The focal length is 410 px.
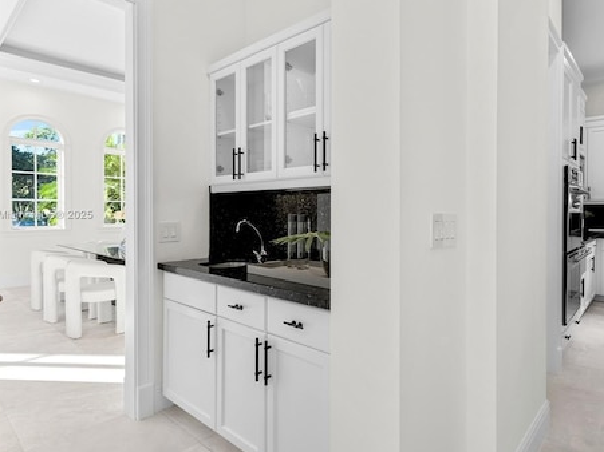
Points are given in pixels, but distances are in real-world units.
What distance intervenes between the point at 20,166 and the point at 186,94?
5.43 m

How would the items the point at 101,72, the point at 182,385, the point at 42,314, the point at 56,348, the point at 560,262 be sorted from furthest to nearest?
the point at 101,72, the point at 42,314, the point at 56,348, the point at 560,262, the point at 182,385

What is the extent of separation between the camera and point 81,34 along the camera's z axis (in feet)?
15.3

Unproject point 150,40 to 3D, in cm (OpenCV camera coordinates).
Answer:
(-84, -105, 240)

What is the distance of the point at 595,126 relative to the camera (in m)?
4.81

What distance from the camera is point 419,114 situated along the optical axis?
3.88 feet

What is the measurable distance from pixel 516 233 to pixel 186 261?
1.85m

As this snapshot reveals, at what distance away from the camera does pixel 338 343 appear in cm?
131

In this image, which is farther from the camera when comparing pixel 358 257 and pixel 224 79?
pixel 224 79

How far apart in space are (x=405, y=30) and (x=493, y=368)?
1.21m

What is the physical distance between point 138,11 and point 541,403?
9.97ft

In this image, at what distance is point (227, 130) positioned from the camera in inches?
103

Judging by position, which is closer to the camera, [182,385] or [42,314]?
[182,385]

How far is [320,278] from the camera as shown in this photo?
1807mm

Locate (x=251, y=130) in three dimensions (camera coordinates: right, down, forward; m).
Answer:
(-0.29, -0.56, 2.44)

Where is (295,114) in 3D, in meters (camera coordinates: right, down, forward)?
(-0.03, -0.59, 2.14)

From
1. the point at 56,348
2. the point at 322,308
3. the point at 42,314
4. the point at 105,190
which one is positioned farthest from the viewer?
the point at 105,190

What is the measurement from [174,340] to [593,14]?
4.58 metres

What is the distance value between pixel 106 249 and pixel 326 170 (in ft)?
11.4

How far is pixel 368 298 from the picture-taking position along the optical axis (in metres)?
1.20

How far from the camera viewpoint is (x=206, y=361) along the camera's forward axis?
2.11 m

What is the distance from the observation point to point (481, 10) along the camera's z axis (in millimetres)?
1424

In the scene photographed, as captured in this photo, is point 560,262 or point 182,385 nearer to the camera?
point 182,385
